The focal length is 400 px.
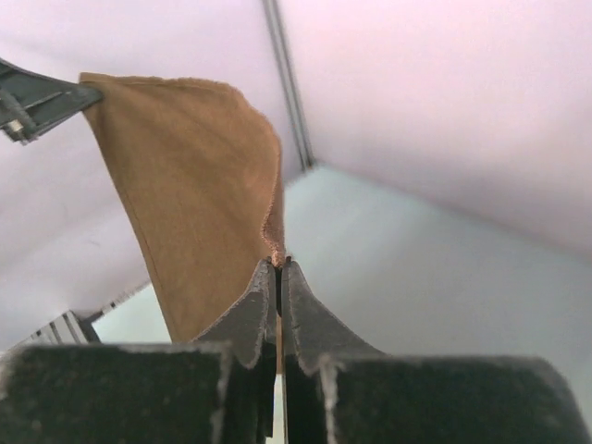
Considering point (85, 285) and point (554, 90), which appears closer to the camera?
point (554, 90)

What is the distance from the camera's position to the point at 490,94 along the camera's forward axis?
26.12 inches

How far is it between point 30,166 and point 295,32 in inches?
24.61

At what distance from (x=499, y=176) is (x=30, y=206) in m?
0.891

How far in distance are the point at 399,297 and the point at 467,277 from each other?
12.6cm

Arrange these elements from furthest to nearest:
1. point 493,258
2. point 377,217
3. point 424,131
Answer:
point 377,217 > point 424,131 > point 493,258

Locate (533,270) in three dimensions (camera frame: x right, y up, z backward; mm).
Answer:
(405, -83, -689)

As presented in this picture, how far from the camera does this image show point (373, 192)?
37.52 inches

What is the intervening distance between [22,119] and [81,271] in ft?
1.886

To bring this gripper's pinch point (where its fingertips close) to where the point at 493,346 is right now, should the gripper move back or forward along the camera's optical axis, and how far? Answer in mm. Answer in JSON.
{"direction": "forward", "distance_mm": 455}

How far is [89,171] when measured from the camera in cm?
80.8

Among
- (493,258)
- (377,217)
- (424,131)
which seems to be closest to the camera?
(493,258)

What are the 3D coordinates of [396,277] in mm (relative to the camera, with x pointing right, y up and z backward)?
(184, -103, -742)

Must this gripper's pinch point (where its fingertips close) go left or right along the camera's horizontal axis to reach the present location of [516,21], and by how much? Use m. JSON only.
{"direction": "right", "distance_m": 0.322}

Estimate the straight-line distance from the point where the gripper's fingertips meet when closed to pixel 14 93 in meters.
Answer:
0.384

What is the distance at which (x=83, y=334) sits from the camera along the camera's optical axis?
2.651ft

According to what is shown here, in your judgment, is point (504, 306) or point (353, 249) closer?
point (504, 306)

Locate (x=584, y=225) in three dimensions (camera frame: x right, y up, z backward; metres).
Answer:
(0.478, -0.005, -0.672)

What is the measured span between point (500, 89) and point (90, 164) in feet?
2.544

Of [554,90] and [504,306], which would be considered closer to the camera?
[554,90]

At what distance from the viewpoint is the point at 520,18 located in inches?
22.42

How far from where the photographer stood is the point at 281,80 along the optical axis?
103.7 cm

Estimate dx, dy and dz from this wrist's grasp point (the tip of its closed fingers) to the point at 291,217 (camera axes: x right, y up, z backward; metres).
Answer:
(-0.004, 0.027, -0.803)

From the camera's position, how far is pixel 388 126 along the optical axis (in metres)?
0.864

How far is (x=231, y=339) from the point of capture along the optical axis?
3.14 inches

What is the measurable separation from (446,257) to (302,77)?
0.550 m

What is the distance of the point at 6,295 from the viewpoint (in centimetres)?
78.4
